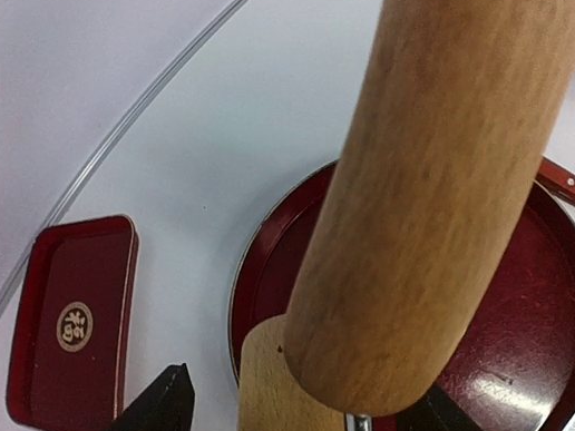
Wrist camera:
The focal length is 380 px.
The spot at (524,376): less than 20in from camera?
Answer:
yep
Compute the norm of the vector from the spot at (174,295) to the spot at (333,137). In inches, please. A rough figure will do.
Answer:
9in
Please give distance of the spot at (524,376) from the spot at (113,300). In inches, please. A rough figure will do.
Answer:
15in
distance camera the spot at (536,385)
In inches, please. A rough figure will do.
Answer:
9in
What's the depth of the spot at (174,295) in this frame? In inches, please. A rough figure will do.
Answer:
14in
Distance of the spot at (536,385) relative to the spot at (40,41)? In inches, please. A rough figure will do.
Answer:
24in
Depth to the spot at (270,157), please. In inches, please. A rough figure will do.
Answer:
16in
